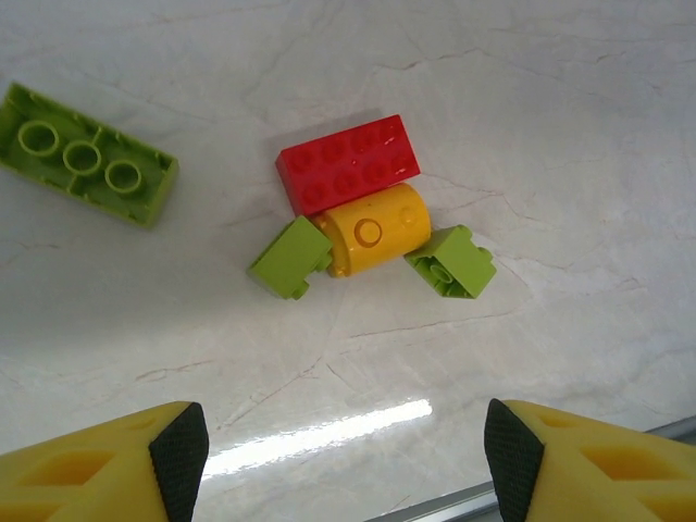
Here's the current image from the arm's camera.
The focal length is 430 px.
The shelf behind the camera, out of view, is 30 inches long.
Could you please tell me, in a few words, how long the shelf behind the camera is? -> 30 inches
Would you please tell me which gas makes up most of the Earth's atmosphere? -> Nitrogen makes up most of the Earth's atmosphere.
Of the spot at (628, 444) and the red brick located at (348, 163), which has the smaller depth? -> the spot at (628, 444)
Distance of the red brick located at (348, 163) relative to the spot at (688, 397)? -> about 28.3cm
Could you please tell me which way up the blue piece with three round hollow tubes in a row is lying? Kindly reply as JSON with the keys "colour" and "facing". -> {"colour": "green, not blue", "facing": "upside down, with its hollow underside showing"}
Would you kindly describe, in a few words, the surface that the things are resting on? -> A pale, marble-patterned surface
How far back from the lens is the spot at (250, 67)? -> about 20.8cm
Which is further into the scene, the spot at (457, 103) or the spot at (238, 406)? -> the spot at (457, 103)
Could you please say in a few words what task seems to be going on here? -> Picking up or sorting toy bricks
